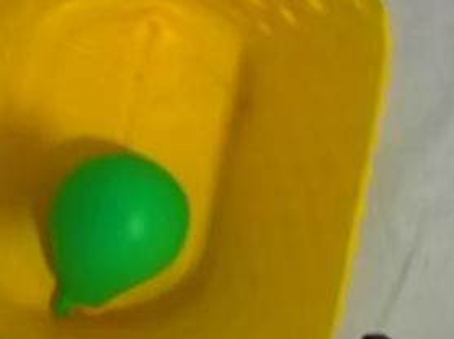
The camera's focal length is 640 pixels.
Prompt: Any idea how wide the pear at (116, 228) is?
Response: Best guess: 6.7 cm.

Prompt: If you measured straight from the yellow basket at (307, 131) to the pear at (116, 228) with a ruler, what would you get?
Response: Somewhere around 10.4 cm.

